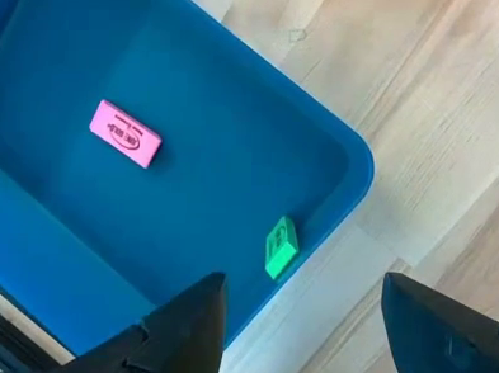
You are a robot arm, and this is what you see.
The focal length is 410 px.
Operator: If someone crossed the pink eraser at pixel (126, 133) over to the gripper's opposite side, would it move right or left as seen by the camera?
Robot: right
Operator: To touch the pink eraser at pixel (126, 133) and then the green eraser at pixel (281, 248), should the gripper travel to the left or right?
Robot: right
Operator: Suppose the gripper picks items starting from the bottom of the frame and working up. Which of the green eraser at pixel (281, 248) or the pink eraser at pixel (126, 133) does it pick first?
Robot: the green eraser
